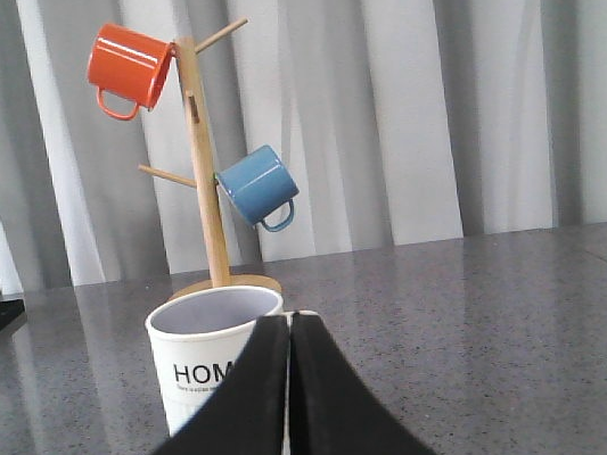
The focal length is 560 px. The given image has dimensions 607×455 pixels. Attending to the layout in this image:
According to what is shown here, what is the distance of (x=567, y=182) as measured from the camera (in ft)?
2.48

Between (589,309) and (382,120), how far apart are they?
345 mm

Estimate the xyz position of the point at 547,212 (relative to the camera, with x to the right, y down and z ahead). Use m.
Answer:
(0.324, -0.021, 0.751)

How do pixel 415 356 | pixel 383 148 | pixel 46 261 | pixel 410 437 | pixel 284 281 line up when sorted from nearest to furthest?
1. pixel 410 437
2. pixel 415 356
3. pixel 284 281
4. pixel 383 148
5. pixel 46 261

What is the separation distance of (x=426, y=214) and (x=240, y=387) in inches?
27.28

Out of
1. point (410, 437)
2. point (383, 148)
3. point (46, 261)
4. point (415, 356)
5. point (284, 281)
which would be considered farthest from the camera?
point (46, 261)

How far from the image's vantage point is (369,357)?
0.43 meters

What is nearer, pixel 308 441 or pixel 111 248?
pixel 308 441

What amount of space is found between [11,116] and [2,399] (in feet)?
1.56

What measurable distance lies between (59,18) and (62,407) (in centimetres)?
51.9

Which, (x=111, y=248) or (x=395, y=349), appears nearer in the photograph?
(x=395, y=349)

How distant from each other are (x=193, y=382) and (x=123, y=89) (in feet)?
1.28

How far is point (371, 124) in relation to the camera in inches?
28.61

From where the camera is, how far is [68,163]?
2.474ft

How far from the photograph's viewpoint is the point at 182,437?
7.3 cm

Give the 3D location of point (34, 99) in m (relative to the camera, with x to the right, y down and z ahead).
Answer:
(-0.366, -0.174, 0.758)

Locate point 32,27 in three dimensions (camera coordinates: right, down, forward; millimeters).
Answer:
(-347, -256, 712)

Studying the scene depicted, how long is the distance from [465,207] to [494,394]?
42.8 centimetres

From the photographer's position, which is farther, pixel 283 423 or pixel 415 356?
pixel 415 356

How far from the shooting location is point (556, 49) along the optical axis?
710 millimetres

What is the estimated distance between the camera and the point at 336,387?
0.08 m

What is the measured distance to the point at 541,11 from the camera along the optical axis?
2.274 feet

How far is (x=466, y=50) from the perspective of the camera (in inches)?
27.98
